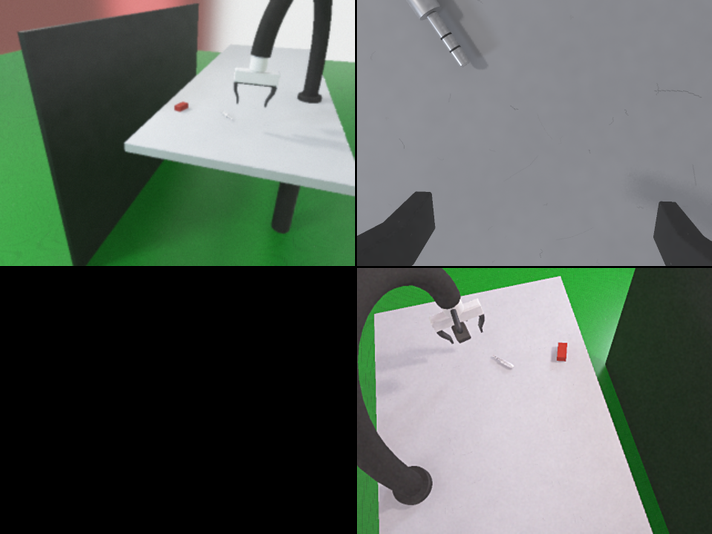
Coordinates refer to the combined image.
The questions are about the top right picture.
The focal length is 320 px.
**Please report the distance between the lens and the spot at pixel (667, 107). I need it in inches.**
around 6.6 inches

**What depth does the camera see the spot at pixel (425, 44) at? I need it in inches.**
around 6.8 inches

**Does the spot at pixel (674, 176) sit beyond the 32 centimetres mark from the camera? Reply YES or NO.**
NO

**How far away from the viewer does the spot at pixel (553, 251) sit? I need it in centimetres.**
around 20.9 centimetres

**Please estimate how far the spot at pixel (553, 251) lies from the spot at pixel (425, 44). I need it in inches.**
around 5.9 inches

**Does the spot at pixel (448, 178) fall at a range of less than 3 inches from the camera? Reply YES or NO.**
NO

